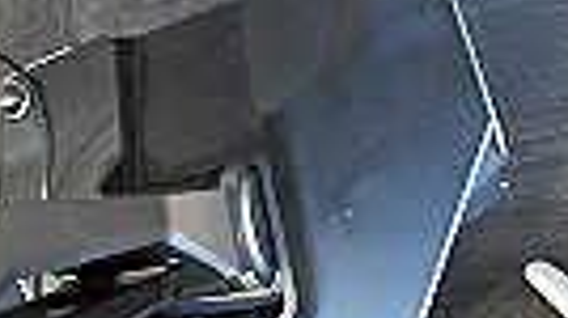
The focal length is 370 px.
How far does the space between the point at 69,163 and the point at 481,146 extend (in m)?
0.496

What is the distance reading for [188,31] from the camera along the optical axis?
52.9cm

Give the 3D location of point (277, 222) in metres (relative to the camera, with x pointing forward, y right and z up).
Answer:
(0.370, -0.007, -0.064)

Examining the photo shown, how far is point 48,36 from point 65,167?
54.7 centimetres

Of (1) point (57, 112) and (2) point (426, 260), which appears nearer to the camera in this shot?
(2) point (426, 260)

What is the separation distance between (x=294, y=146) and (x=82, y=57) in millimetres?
345

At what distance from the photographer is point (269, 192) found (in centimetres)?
37.2

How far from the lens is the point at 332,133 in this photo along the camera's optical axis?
0.407m

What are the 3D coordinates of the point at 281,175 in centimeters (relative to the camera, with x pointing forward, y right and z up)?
(40.8, -0.3, -1.9)

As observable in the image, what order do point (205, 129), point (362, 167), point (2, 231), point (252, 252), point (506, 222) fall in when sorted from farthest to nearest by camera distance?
1. point (506, 222)
2. point (205, 129)
3. point (362, 167)
4. point (252, 252)
5. point (2, 231)

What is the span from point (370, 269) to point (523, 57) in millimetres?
501

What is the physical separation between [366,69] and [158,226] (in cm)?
28.2

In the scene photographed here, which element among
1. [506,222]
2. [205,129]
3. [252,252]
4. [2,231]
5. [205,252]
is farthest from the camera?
[506,222]

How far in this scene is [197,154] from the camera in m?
0.467

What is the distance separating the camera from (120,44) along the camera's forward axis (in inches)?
20.20

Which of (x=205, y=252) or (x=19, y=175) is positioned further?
(x=19, y=175)

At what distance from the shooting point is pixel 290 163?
413mm

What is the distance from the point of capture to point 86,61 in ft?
1.678

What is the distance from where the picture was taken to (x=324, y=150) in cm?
40.5

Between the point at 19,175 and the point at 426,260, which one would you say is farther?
the point at 19,175

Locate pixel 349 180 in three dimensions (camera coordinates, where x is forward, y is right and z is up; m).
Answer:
(0.393, 0.068, -0.022)

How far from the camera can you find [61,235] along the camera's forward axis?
160 millimetres

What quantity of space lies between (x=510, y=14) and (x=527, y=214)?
0.335 m
